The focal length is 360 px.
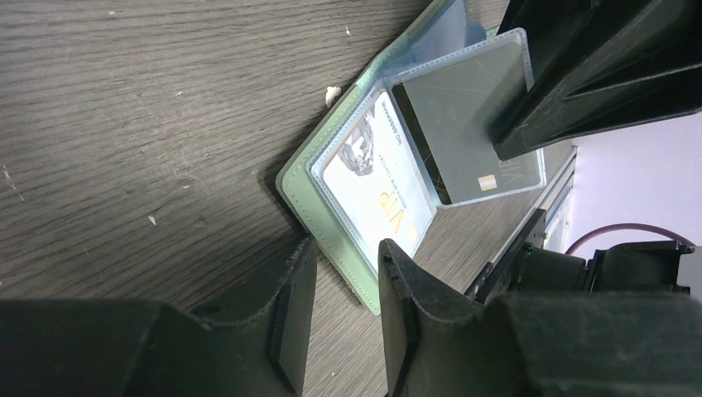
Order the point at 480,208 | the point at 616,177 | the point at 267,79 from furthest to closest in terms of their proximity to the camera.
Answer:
1. the point at 616,177
2. the point at 480,208
3. the point at 267,79

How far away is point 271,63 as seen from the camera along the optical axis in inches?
4.81

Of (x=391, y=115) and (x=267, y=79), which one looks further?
(x=391, y=115)

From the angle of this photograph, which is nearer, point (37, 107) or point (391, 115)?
point (37, 107)

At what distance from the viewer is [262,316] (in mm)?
67

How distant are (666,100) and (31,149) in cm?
21.3

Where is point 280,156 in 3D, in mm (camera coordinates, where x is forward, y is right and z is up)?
(133, -26, 16)

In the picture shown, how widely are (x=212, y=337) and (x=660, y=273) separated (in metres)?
0.38

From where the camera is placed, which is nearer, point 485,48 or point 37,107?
point 37,107

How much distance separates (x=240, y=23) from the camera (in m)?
0.11

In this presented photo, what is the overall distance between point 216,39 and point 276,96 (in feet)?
0.09

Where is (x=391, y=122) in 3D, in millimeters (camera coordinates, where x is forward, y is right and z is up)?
(164, 18, 36)

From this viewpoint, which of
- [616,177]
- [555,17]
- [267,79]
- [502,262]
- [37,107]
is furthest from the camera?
[616,177]

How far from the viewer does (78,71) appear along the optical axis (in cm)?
8.3

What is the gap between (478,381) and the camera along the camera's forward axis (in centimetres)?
4.2

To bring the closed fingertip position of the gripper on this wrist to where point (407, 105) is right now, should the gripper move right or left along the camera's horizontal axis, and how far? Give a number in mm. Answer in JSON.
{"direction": "right", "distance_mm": 28}

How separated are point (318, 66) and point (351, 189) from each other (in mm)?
51

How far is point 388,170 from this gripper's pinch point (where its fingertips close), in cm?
4.2

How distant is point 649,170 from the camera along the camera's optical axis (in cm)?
54.0

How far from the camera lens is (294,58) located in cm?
12.9

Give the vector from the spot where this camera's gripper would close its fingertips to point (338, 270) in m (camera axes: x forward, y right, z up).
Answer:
(0.020, -0.004, -0.015)

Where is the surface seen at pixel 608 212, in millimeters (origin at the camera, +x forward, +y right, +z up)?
(605, 439, -21)

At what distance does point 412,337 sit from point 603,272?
1.155ft

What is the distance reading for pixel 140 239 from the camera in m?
0.10

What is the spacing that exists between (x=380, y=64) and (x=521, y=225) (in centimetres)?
32.4

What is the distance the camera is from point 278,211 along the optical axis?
0.446ft

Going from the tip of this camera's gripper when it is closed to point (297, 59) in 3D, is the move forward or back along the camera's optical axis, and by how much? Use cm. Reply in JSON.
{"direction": "back", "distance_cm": 1.9}
